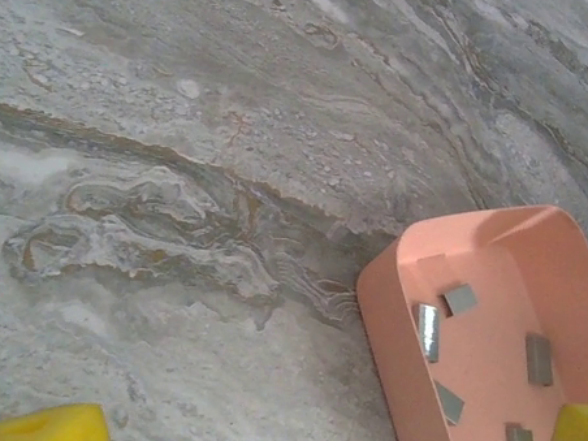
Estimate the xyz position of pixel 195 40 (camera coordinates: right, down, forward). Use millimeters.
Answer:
(-48, -88, 257)

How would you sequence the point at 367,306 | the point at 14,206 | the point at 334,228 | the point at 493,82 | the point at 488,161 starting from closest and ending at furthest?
the point at 14,206 < the point at 367,306 < the point at 334,228 < the point at 488,161 < the point at 493,82

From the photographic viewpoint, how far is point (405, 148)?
292mm

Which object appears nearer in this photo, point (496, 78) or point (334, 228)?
point (334, 228)

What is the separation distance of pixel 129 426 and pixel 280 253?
3.69 inches

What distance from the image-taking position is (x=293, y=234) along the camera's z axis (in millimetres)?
239

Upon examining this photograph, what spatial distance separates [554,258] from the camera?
27.0 cm

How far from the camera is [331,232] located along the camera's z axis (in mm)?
248

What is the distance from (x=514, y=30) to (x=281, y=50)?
0.218 metres

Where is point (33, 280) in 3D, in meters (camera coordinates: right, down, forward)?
(-0.093, 0.022, 0.186)

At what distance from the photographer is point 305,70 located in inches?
11.04

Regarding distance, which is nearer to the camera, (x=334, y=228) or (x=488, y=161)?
(x=334, y=228)

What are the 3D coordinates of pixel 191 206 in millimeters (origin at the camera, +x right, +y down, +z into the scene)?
(-44, -6, 223)

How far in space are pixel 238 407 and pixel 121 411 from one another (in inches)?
1.71

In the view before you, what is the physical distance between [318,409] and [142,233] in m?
0.103

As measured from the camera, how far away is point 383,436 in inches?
8.61

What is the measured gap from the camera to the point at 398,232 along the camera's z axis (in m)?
0.266

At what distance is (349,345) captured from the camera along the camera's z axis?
229mm

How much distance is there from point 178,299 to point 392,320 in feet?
0.285

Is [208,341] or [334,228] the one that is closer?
[208,341]

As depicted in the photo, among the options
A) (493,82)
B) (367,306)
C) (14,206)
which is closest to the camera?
(14,206)

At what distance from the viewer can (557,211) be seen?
0.258m

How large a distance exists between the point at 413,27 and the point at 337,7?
58 millimetres
